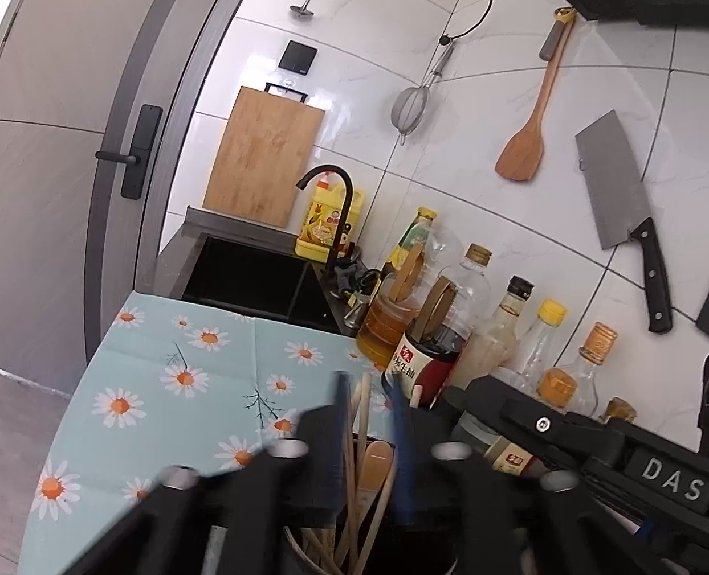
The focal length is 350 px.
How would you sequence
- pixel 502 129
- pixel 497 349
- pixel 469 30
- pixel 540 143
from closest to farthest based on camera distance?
1. pixel 497 349
2. pixel 540 143
3. pixel 502 129
4. pixel 469 30

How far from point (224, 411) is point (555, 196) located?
0.521 metres

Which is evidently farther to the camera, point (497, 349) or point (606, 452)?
point (497, 349)

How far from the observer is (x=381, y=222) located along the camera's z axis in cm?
98.1

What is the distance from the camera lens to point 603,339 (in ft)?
0.953

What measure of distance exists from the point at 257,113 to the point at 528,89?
686 mm

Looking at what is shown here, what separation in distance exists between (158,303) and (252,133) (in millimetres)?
577

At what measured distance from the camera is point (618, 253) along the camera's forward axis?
0.328m

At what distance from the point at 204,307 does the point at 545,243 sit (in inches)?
21.50

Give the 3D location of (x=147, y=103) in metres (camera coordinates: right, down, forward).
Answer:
(-0.599, -0.529, 0.781)

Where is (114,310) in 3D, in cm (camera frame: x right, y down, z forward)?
(-82.3, 7.3, 100.0)

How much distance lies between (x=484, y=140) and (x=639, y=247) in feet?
1.321

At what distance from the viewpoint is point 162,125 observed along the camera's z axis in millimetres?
825

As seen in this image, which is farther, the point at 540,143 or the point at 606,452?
the point at 540,143

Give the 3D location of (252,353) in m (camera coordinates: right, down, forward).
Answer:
(-0.150, 0.097, 0.498)

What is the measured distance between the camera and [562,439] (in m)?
0.094

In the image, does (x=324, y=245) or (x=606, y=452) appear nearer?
(x=606, y=452)

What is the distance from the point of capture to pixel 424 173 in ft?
2.652

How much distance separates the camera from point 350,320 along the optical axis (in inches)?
27.83

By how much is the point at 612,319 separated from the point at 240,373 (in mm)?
471

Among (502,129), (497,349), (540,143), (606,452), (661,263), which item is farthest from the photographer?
(502,129)

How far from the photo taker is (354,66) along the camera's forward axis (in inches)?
34.47

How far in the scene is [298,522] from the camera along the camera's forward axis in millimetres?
65
